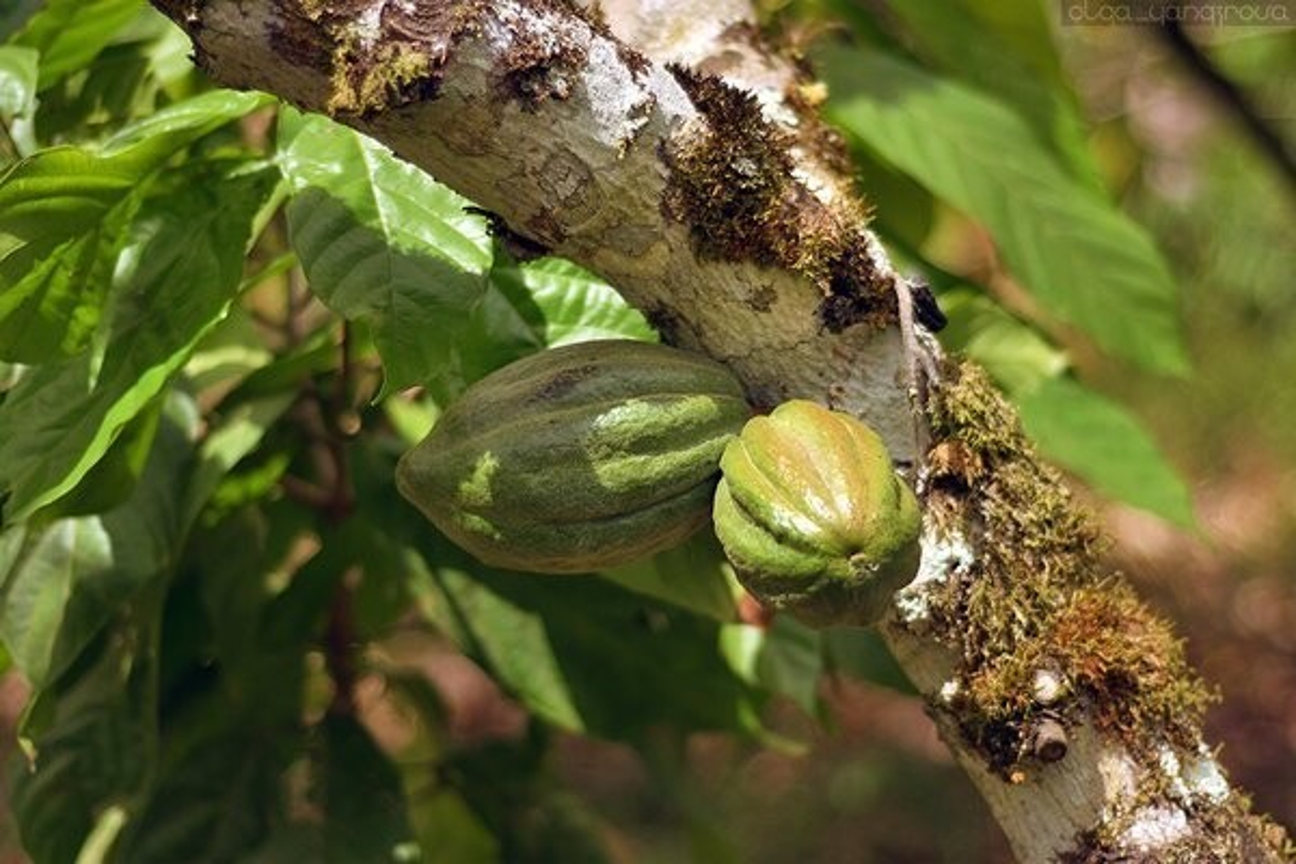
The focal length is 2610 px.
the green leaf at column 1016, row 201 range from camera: 151.5cm.
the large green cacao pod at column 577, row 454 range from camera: 112.3cm.
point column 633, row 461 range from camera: 112.7cm.
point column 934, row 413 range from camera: 115.9cm.
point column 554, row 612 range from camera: 142.8cm.
